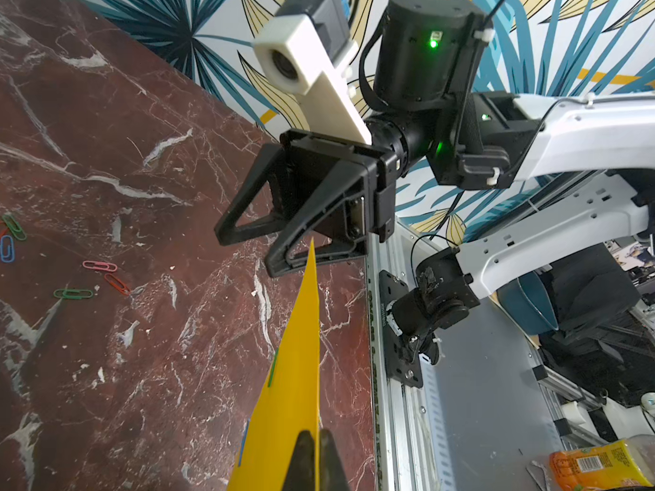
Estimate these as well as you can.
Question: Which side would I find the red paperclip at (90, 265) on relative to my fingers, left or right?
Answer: It's left for the red paperclip at (90, 265).

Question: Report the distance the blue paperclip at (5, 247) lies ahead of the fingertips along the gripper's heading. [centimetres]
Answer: Approx. 18.9 cm.

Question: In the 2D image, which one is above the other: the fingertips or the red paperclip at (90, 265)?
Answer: The red paperclip at (90, 265) appears above the fingertips in the 2D image.

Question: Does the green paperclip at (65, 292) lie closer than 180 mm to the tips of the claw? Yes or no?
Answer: no

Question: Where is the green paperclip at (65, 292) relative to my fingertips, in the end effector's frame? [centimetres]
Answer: You'd move 22.0 cm left, 6.4 cm down and 17.9 cm forward.

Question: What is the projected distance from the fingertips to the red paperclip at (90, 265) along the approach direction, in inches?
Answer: Looks like 8.3 in.

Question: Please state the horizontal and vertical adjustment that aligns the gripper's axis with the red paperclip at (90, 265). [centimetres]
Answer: The alignment correction needed for the red paperclip at (90, 265) in gripper coordinates is 21.5 cm left and 5.5 cm down.

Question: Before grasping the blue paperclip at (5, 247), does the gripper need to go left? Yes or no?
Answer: yes

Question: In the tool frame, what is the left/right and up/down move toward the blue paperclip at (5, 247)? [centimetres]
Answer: To center the blue paperclip at (5, 247) on the tool axis, the gripper moves 26.6 cm left and 2.7 cm down.

